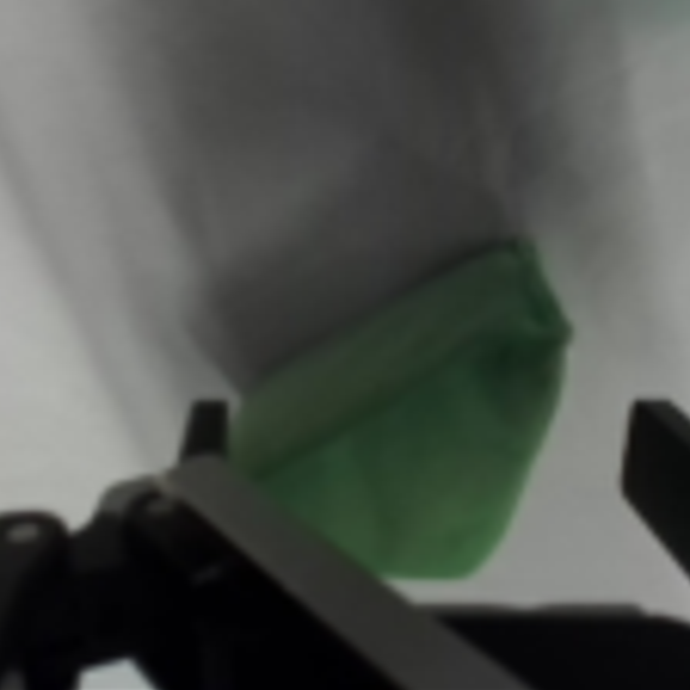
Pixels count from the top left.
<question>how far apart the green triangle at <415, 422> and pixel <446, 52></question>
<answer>About 106 mm.</answer>
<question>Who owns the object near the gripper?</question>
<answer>I can't tell who owns it from a photo.</answer>
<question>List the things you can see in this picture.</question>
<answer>Black and grey gripper, green object, pale surface, shadows</answer>
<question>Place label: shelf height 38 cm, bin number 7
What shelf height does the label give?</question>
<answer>38 cm</answer>
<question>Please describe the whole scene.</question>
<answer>A green object with a folded-looking edge rests on a pale grey surface. Dark gripper parts are in the foreground, and a broad, soft shadow stretches across the upper part of the view. The picture is rather blurry.</answer>
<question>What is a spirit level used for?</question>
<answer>It is used to check whether a surface is perfectly horizontal or vertical.</answer>
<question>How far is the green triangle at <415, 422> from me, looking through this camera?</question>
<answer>About 171 mm.</answer>
